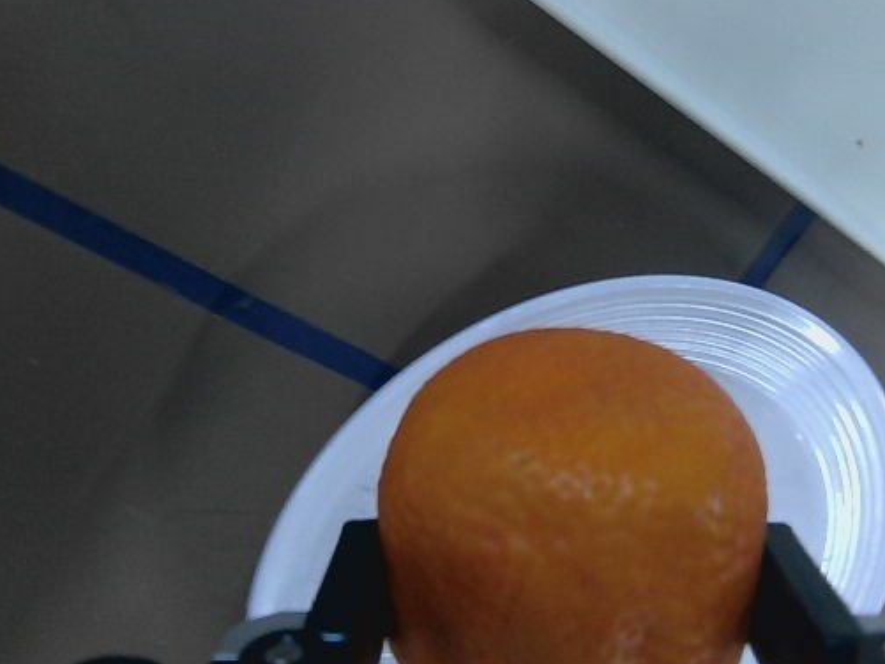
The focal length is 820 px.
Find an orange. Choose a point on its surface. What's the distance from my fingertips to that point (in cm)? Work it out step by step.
Where the fingertips would meet: at (561, 569), depth ≈ 16.0 cm
Orange: at (573, 491), depth ≈ 13.0 cm
Forward = object depth − fingertip depth = 13.0 − 16.0 = -3.0 cm
Right of the fingertips ≈ 0.0 cm
Down from the fingertips ≈ -2.3 cm
Distance = √(forward² + right² + down²) = √((-3.0)² + 0.0² + (-2.3)²) = 3.8 cm
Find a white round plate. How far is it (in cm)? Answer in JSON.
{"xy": [813, 403], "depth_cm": 26.7}
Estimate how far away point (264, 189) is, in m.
0.230
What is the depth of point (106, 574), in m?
0.252
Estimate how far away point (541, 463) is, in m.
0.132
